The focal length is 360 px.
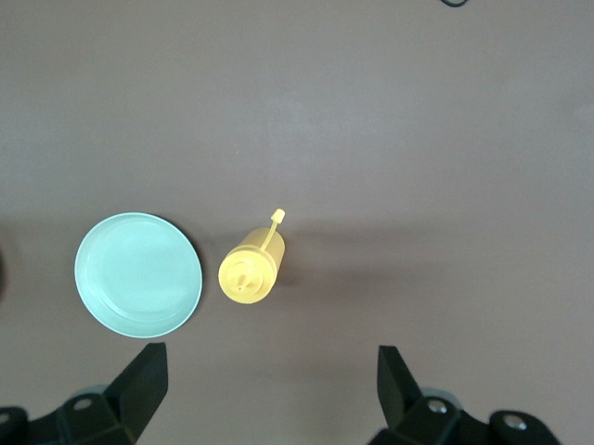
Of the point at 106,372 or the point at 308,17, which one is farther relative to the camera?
the point at 106,372

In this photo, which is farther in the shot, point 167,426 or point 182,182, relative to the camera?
point 167,426

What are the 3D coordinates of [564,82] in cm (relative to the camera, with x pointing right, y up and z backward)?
(38.0, 20.4, -50.8)

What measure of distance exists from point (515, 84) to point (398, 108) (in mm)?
170

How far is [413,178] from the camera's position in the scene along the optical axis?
535 mm

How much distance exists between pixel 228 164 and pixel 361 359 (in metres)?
0.37

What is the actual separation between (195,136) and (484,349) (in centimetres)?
56.1

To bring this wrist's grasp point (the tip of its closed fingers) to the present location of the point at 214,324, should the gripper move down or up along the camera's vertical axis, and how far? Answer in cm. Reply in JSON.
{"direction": "down", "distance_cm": 10.3}

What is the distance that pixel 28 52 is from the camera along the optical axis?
0.53m

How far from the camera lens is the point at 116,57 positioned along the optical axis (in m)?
0.53

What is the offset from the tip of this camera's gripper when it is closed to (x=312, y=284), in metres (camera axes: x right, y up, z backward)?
(0.031, -0.034, -0.399)

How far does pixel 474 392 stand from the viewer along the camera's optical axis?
0.58 metres

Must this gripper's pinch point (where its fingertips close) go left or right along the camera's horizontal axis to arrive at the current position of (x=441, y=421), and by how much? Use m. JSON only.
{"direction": "right", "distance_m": 0.050}

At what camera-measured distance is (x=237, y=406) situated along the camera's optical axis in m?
0.60

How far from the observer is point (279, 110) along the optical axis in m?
0.53

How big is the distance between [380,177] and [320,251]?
14.4 centimetres

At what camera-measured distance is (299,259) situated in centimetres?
55.8

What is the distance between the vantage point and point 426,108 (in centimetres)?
52.0

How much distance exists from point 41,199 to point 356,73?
52.2 centimetres

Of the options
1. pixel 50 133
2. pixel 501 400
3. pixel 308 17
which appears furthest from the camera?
pixel 501 400

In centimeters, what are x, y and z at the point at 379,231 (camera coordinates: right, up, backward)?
(12.2, -1.1, -54.7)

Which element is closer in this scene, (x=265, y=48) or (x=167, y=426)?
(x=265, y=48)

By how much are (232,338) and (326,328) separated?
0.501 ft

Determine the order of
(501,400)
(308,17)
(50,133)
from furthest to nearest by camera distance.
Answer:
(501,400) → (50,133) → (308,17)

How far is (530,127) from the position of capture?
0.52m

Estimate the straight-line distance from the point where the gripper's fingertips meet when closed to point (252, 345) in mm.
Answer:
444

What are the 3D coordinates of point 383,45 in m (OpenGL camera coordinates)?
(0.121, 0.255, -0.510)
